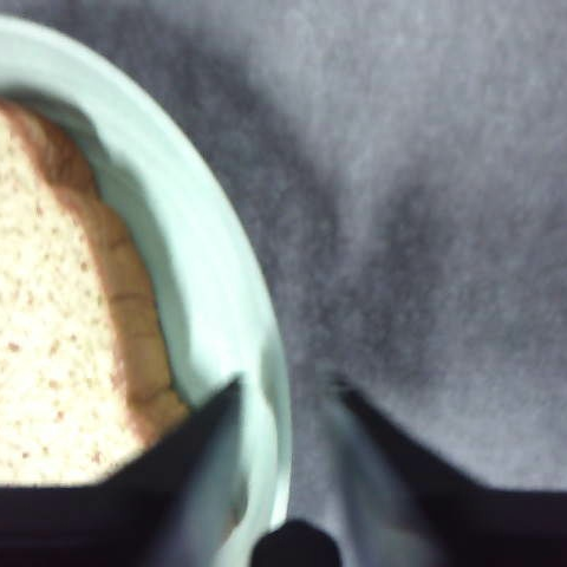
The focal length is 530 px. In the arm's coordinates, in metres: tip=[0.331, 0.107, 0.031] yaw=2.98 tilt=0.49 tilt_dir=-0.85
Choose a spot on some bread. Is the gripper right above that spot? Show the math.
Bread: pixel (37, 371)
Where the gripper would land: (291, 409)
Gap right in the picture: about -0.077 m
Gap up in the picture: about 0.002 m
Picture right, in the arm's axes = (cos(yaw), sin(yaw)) = (cos(2.98), sin(2.98)) = (-0.987, 0.161)
Picture up, in the arm's axes = (-sin(yaw), cos(yaw)) = (-0.161, -0.987)
Move = gap right * picture right + gap up * picture up = -0.077 * (-0.987, 0.161) + 0.002 * (-0.161, -0.987) = (0.076, -0.014) m
New position = tip + move = (0.331, 0.107) + (0.076, -0.014) = (0.407, 0.093) m
Distance to move = sqrt(0.076^2 + (-0.014)^2) = 0.077 m
Lined up (within 0.02 m)? 0.077 >= 0.02, so no
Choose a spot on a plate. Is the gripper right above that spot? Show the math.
Plate: pixel (155, 180)
Where the gripper would land: (291, 409)
Gap right in the picture: about -0.046 m
Gap up in the picture: about 0.056 m
Picture right, in the arm's axes = (cos(yaw), sin(yaw)) = (cos(2.98), sin(2.98)) = (-0.987, 0.161)
Picture up, in the arm's axes = (-sin(yaw), cos(yaw)) = (-0.161, -0.987)
Move = gap right * picture right + gap up * picture up = -0.046 * (-0.987, 0.161) + 0.056 * (-0.161, -0.987) = (0.036, -0.063) m
New position = tip + move = (0.331, 0.107) + (0.036, -0.063) = (0.367, 0.044) m
Distance to move = sqrt(0.036^2 + (-0.063)^2) = 0.073 m
Lined up (within 0.02 m)? 0.073 >= 0.02, so no
